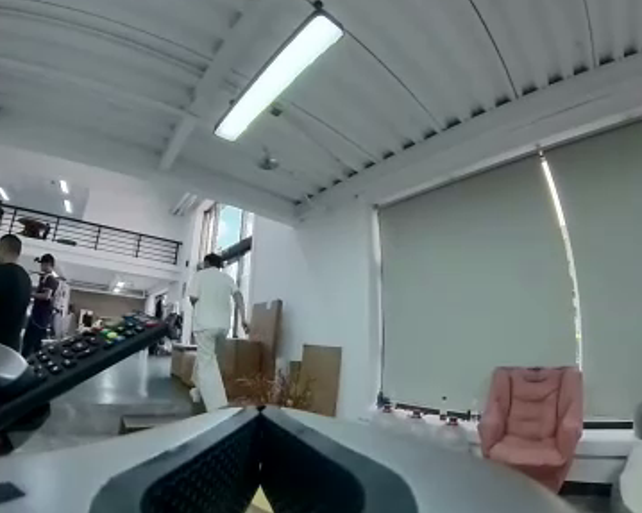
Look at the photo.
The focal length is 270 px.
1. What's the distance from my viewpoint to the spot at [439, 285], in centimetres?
Roughly 239.1 centimetres from the viewpoint.
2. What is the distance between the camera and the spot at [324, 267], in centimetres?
The depth is 320.9 centimetres.
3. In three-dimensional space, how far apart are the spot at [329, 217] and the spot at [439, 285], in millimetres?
Best guess: 1508 millimetres.
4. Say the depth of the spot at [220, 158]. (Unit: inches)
Roughly 101.8 inches.
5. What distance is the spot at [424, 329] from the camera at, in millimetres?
Its depth is about 2385 millimetres.
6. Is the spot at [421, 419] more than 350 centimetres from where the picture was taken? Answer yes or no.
no
